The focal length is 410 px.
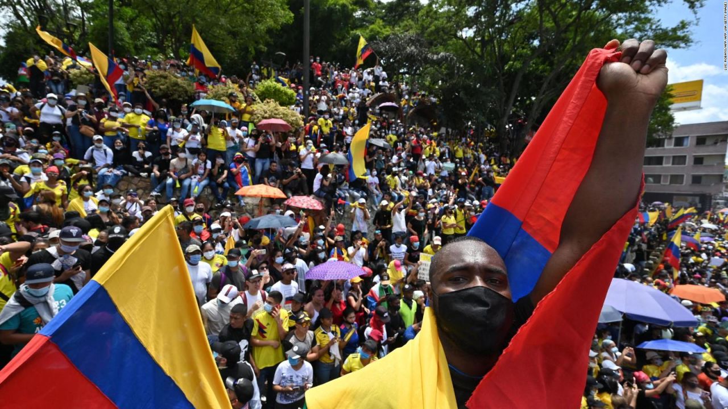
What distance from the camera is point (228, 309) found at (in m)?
5.34

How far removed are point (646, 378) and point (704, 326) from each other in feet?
13.3

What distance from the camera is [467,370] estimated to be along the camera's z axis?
1.62 m

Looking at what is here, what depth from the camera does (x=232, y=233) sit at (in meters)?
7.77

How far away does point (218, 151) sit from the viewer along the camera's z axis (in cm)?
1005

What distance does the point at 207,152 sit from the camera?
9984 millimetres

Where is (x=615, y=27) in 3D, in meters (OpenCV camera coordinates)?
(14.20, -10.02, 23.36)

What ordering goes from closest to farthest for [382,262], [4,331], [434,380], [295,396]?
1. [434,380]
2. [4,331]
3. [295,396]
4. [382,262]

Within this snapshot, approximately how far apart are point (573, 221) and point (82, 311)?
86.8 inches

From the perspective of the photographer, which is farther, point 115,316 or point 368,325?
point 368,325

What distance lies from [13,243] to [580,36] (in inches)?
1107

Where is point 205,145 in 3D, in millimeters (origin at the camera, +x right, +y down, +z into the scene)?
(-3834, -1434, 9961)

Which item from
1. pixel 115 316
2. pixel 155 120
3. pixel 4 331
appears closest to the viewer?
pixel 115 316

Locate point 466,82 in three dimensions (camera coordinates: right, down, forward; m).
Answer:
(6.39, -7.63, 25.72)

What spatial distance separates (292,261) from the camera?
7.10 meters

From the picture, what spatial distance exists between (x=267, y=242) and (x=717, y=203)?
83387 mm

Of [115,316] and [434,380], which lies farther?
[115,316]

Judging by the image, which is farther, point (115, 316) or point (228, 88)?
point (228, 88)

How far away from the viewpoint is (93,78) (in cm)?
1195

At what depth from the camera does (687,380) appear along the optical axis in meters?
6.66

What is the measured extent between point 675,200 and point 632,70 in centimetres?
7231

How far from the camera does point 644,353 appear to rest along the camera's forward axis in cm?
884

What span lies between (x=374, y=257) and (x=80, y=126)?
7.23m
